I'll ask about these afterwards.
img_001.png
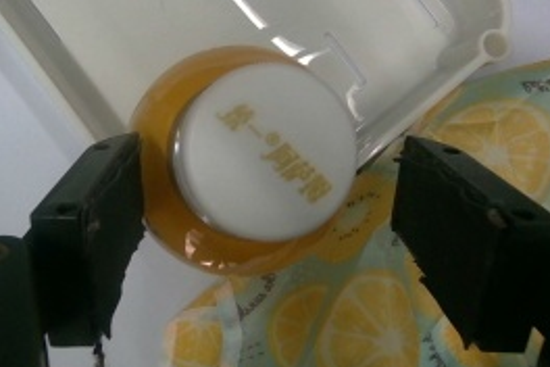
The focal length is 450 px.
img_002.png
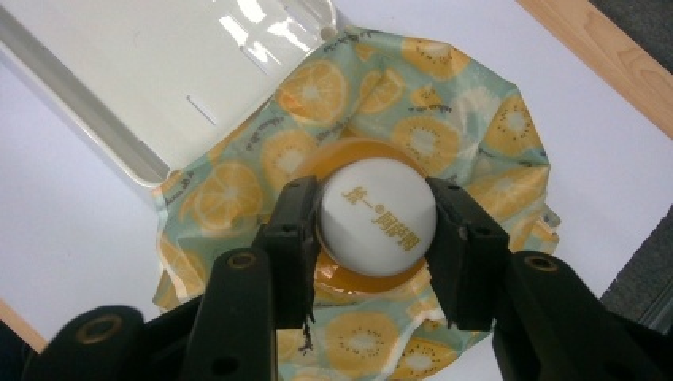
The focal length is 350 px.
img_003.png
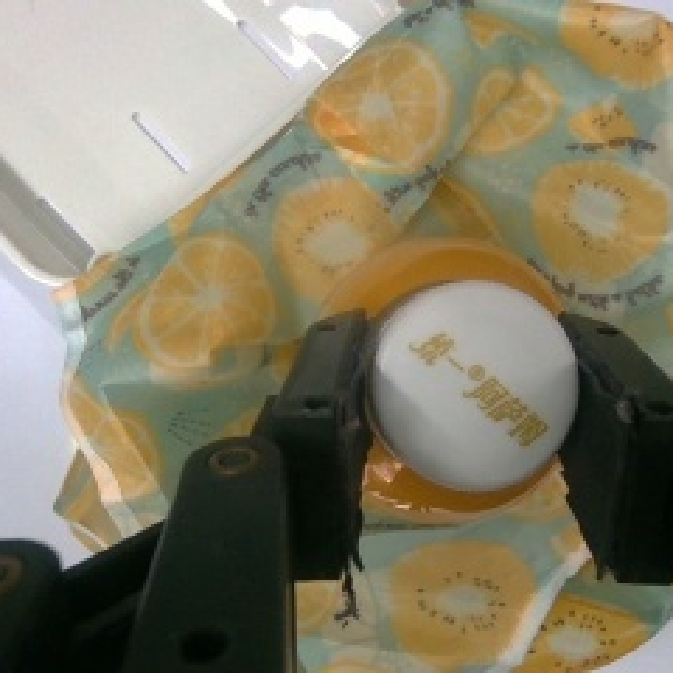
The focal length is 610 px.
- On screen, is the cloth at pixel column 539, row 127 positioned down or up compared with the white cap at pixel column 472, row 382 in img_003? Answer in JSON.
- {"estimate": "up"}
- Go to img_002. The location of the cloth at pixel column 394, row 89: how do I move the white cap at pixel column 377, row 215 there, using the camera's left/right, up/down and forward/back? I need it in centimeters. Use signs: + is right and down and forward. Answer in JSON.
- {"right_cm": 3.4, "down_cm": -8.3, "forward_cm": 17.1}
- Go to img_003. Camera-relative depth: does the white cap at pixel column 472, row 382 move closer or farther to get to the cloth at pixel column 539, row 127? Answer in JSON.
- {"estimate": "farther"}
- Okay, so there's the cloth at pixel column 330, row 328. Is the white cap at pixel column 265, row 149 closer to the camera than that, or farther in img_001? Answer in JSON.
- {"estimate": "closer"}
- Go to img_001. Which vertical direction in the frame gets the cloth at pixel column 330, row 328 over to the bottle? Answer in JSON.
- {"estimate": "up"}
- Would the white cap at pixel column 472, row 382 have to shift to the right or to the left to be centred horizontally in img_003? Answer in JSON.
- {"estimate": "left"}
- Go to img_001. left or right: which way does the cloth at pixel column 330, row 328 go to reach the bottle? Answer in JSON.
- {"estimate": "left"}
